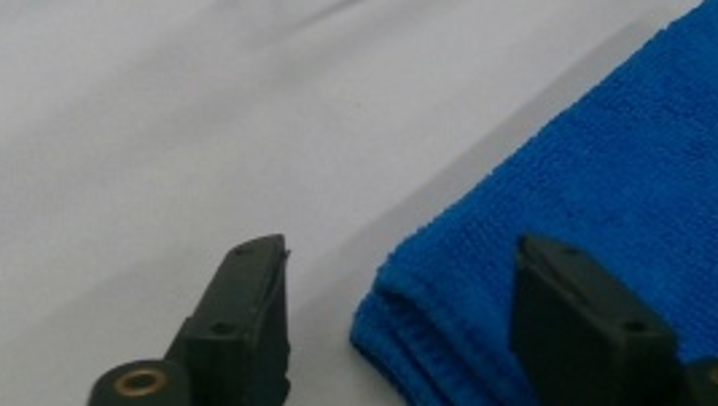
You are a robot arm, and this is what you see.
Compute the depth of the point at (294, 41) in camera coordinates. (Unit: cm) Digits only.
17.1

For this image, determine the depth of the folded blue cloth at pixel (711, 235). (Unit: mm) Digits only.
125

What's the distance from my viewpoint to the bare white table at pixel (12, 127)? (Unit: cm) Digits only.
14.2

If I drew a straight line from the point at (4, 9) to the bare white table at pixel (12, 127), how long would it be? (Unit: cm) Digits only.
4.1

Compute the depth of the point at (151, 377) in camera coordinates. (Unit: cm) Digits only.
6.6

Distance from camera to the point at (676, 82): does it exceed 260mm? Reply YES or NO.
NO.

